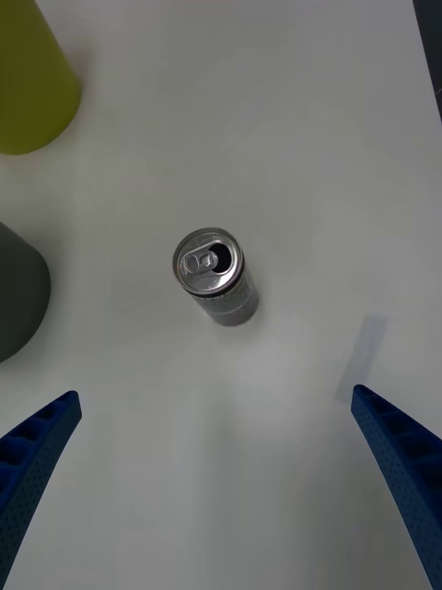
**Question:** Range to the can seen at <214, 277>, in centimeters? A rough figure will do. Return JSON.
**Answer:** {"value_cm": 26}

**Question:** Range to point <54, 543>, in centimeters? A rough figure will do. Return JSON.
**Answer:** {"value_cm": 33}

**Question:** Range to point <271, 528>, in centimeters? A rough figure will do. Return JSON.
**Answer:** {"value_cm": 29}

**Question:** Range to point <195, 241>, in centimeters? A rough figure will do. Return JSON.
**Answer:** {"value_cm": 27}

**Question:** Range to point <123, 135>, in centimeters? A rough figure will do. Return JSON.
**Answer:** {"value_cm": 45}

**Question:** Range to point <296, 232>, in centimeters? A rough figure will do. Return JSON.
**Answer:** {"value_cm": 36}

